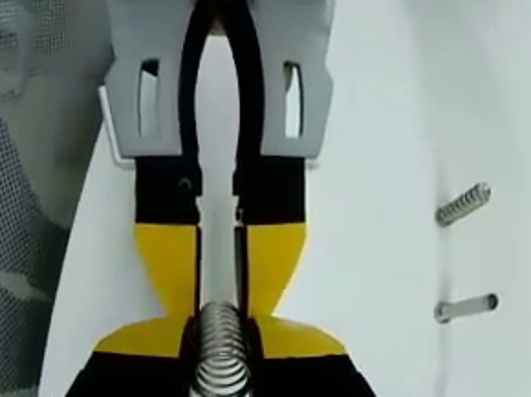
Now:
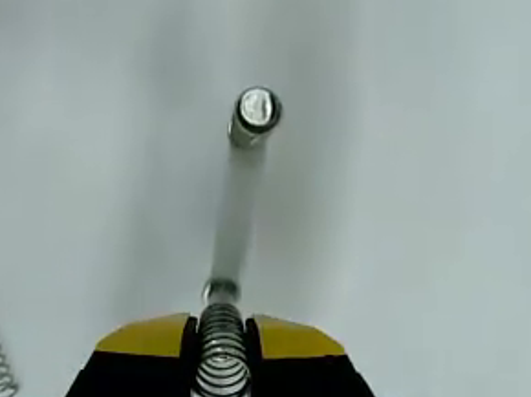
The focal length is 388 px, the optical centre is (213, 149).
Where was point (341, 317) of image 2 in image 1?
[496, 317]
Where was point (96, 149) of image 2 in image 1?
[367, 231]
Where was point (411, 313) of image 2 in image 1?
[525, 312]
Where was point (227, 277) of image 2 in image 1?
[444, 300]
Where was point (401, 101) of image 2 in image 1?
[501, 198]
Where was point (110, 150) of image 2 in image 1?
[376, 232]
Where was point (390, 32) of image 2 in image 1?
[490, 161]
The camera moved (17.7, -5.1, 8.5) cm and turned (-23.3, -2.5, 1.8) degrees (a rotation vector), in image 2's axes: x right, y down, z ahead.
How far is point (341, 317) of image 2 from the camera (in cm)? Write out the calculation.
Same point in image 1: (496, 317)
Lens distortion: too large to triangulate
Estimated depth ~ 16.5 cm
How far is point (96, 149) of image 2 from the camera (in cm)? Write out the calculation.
Same point in image 1: (367, 231)
Lens distortion: too large to triangulate
Estimated depth ~ 17.3 cm
